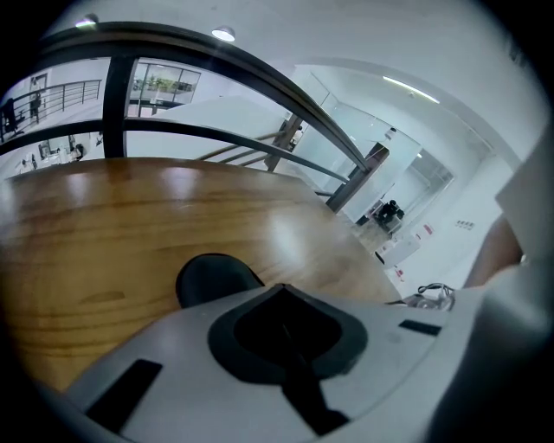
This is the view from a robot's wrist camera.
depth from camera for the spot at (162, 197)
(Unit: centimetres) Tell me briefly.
The depth is 16 cm.

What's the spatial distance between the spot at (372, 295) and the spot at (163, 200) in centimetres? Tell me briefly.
Best guess: 45 cm.

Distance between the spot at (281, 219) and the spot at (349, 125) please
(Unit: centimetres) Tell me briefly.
About 400 cm, straight-line.

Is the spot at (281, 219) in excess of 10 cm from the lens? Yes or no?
Yes

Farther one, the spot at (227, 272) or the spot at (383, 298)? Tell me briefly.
The spot at (383, 298) is farther.

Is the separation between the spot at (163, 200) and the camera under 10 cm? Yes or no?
No

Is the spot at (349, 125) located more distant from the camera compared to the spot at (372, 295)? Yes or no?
Yes

